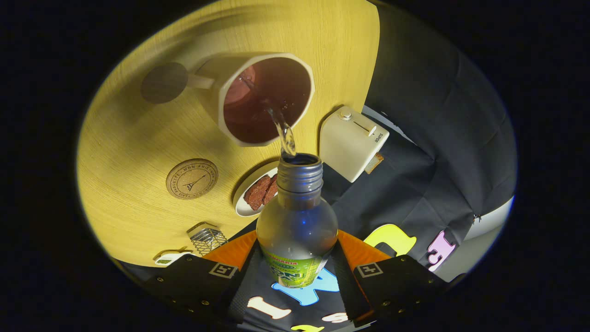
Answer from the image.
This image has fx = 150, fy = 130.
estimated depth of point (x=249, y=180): 0.322 meters
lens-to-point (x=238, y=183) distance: 0.330 meters
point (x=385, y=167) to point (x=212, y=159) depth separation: 0.503 meters
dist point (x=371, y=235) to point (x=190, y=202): 0.730 meters
